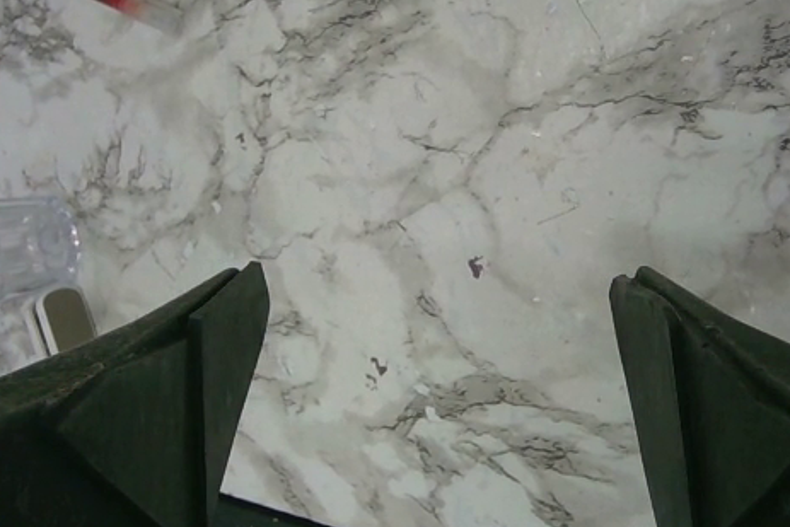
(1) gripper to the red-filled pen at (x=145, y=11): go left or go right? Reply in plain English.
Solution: Relative to my fingers, the red-filled pen at (x=145, y=11) is on my left.
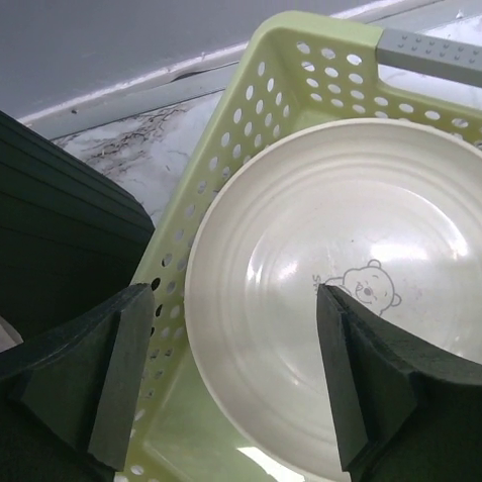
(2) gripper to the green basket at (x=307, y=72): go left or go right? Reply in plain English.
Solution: Relative to my fingers, the green basket at (x=307, y=72) is on my right.
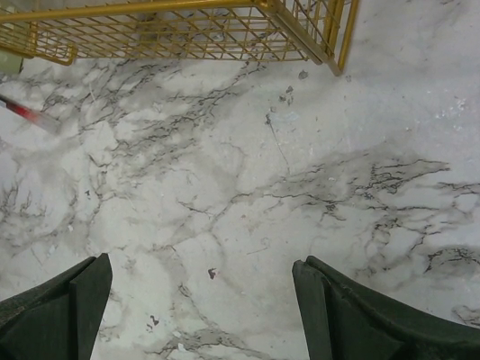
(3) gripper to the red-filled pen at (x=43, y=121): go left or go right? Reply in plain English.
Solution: Relative to my fingers, the red-filled pen at (x=43, y=121) is on my left.
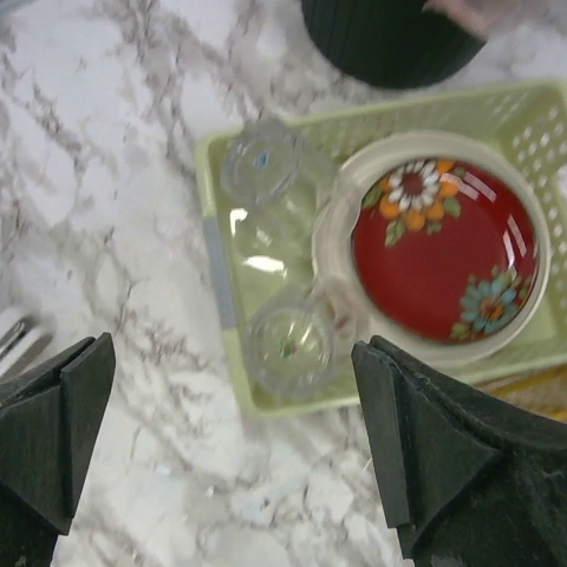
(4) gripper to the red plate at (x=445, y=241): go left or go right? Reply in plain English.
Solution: Relative to my fingers, the red plate at (x=445, y=241) is on my right.
